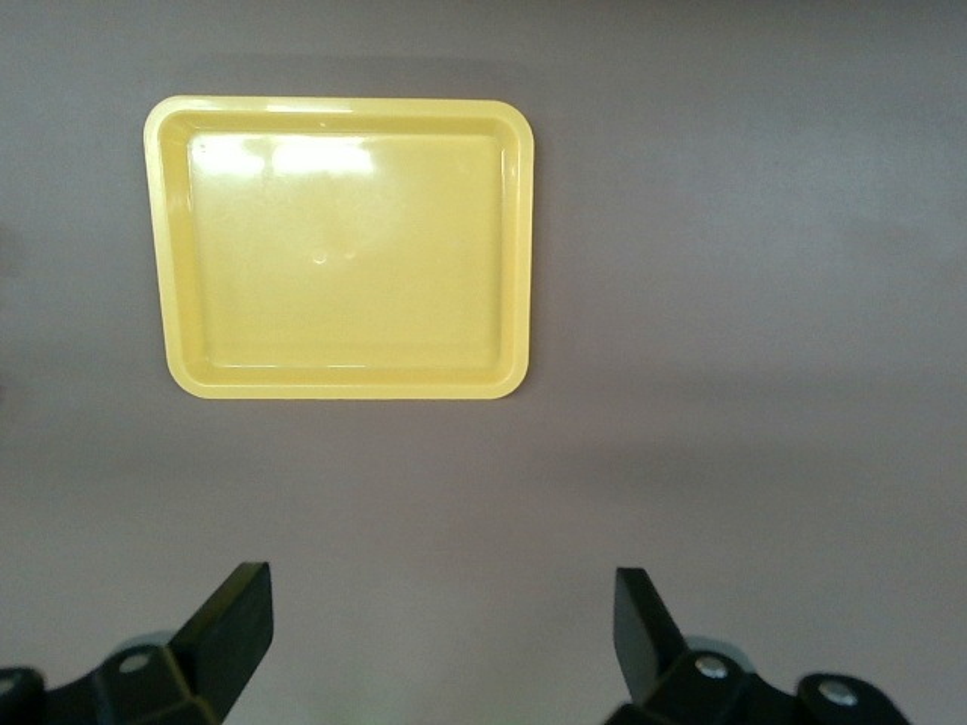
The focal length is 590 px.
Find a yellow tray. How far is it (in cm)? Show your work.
Pixel: (340, 249)
Opposite edges: (154, 246), (532, 251)
Size in pixels = √((532 − 154)² + (251 − 246)²) = 378 px
Actual size ≈ 33.6 cm
Distance from the camera = focal length × actual size / size in pixels = 590 × 33.6 / 378 = 52.4 cm
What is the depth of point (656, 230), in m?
0.56
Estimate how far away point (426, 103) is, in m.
0.50
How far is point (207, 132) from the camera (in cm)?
52.2
